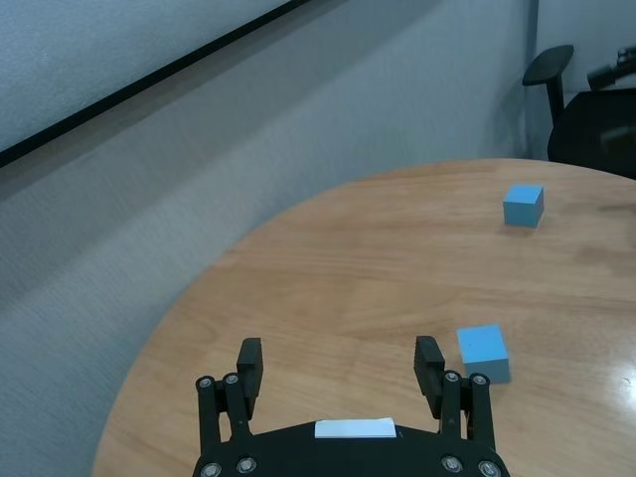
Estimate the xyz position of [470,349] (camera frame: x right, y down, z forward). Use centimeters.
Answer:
(11.3, 7.7, 28.0)

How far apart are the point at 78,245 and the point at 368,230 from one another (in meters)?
0.34

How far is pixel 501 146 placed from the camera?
120.0 cm

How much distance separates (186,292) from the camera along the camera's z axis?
52.6 cm

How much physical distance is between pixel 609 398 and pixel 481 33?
0.99 m

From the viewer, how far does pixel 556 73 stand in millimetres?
991

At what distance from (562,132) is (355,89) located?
2.333 feet

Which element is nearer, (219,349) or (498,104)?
(219,349)

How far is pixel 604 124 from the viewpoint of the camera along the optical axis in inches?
40.20

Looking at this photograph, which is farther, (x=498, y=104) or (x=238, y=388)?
(x=498, y=104)

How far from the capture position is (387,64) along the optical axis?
745mm

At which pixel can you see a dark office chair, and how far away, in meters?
(586,110), 1.100 meters

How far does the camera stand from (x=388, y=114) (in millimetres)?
779

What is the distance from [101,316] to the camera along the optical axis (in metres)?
0.47

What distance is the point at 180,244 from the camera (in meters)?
0.52

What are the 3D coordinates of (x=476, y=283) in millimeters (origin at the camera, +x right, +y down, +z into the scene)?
(152, 38, 362)

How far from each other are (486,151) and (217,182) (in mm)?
888

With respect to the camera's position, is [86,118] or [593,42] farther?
[593,42]
